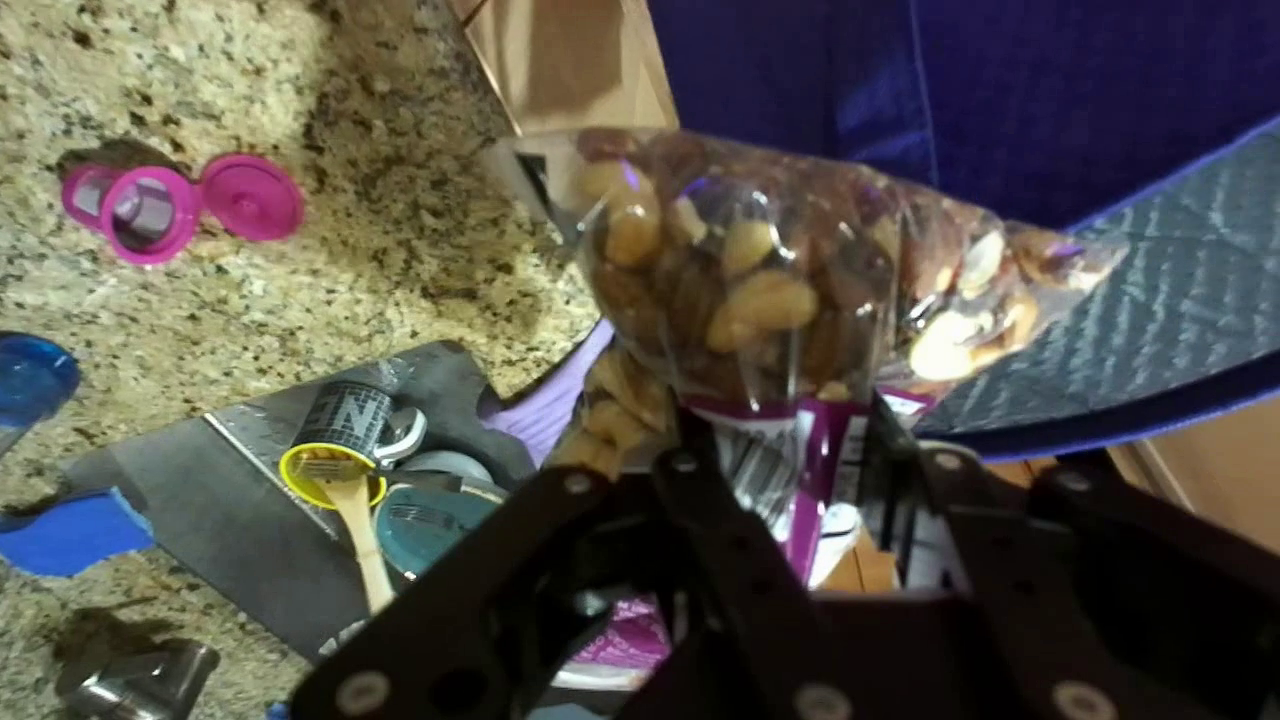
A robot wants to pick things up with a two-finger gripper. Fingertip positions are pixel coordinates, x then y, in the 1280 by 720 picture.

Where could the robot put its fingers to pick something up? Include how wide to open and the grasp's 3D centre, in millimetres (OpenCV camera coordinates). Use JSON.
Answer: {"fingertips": [[152, 144], [177, 265]], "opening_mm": 73, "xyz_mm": [-257, -82, 393]}

